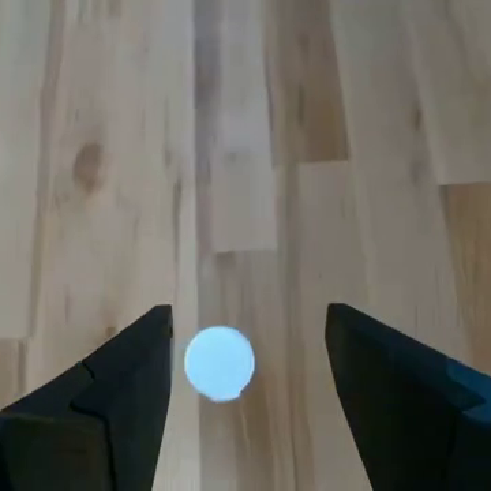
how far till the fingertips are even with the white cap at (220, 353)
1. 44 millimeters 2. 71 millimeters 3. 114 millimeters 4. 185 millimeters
1.
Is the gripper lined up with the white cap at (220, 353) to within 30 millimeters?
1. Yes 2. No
2.
